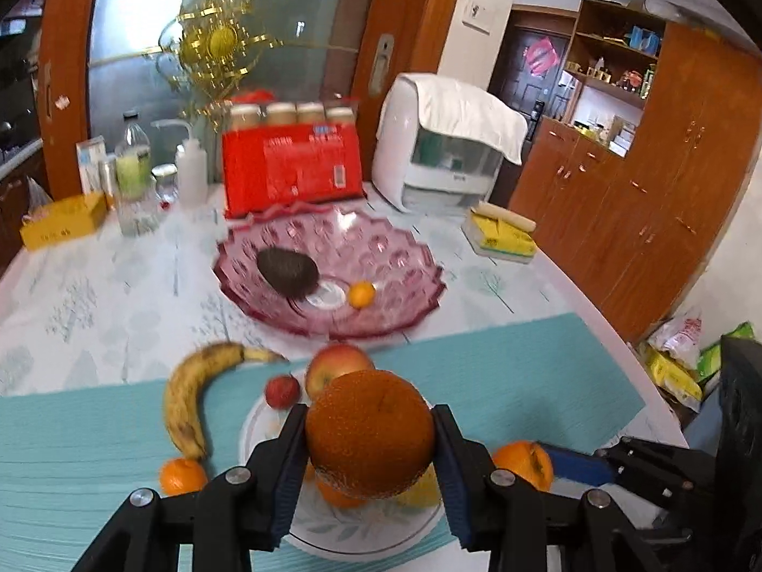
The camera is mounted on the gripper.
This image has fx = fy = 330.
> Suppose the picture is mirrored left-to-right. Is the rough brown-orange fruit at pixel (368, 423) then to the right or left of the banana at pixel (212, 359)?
left
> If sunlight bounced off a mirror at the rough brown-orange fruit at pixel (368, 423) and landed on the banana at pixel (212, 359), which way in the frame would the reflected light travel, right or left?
left
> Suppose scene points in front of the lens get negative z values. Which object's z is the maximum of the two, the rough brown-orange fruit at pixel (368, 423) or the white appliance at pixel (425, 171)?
the rough brown-orange fruit
